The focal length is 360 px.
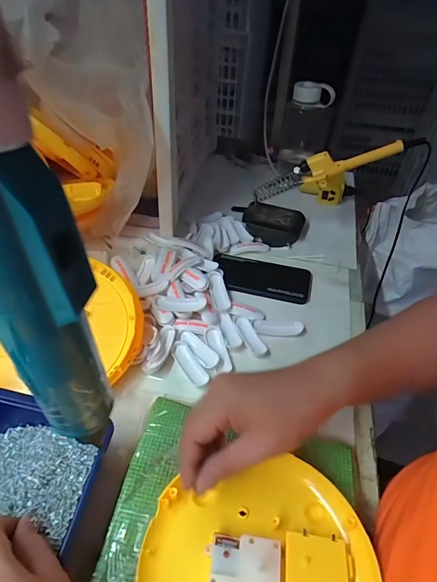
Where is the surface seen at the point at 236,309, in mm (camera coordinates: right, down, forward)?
(26, 27, 514)

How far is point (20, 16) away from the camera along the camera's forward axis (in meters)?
0.44

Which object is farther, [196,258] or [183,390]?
[196,258]

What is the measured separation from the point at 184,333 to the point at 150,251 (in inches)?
7.06

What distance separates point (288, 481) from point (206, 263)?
0.32 m

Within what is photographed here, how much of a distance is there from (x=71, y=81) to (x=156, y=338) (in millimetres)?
381

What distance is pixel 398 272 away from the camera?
739mm

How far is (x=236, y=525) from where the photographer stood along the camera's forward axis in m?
0.32

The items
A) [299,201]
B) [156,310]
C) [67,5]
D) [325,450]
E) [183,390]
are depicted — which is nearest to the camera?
[325,450]

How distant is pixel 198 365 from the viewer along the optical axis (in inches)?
17.81

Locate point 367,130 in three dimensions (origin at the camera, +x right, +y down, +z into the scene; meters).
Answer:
(0.795, -0.858, 1.923)

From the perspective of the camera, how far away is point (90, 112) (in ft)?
1.65

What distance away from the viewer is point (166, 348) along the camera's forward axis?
457 mm

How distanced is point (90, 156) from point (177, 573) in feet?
1.90

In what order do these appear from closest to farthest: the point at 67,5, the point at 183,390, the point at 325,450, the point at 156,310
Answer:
1. the point at 325,450
2. the point at 183,390
3. the point at 156,310
4. the point at 67,5

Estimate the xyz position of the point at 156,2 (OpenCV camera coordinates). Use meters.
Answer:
(-0.067, -0.307, 0.384)

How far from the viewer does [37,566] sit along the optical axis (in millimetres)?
250

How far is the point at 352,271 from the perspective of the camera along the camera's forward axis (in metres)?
0.60

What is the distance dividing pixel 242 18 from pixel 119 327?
1.27 m

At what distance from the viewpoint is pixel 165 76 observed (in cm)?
43.7

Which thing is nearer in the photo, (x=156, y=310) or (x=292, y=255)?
(x=156, y=310)

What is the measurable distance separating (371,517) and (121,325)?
1.076 feet

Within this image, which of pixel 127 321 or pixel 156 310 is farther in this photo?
pixel 156 310
